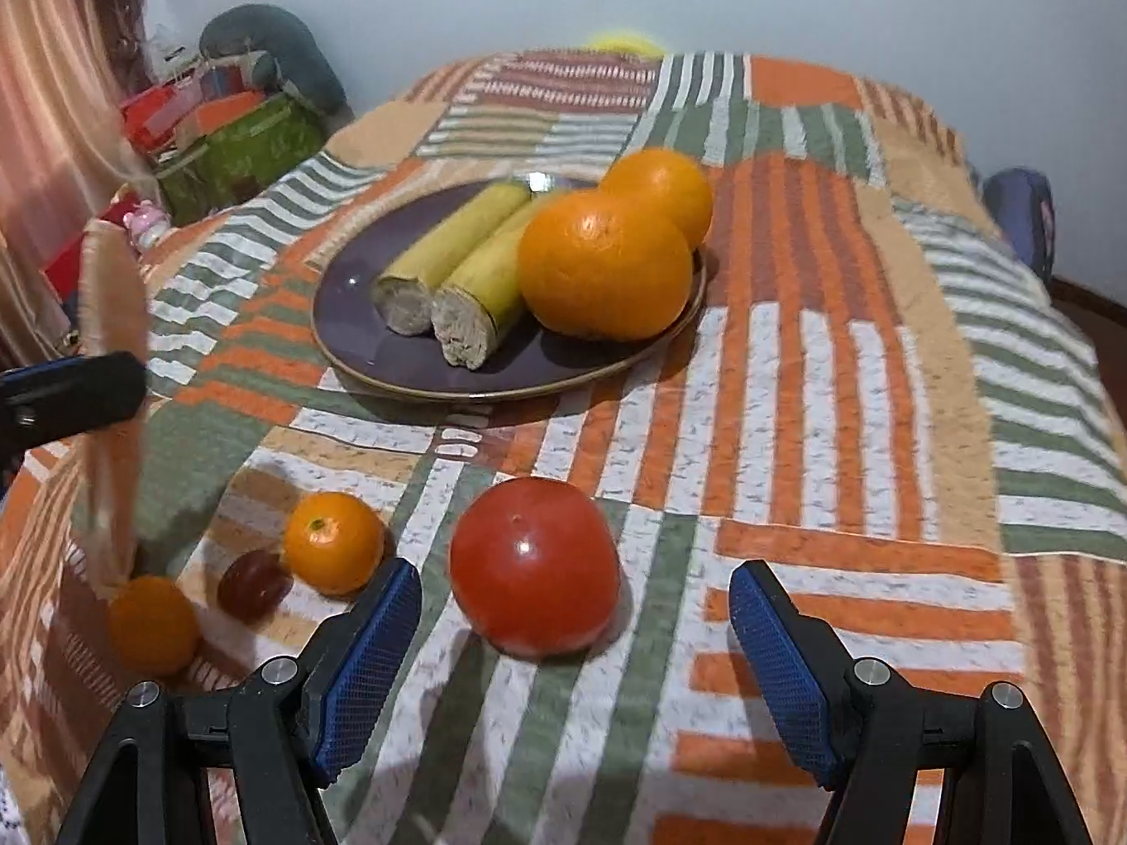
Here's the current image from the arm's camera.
Compare the depth of the purple plate and the red tomato. Which is farther?
the purple plate

3.1 inches of clearance, enough for the red tomato?
yes

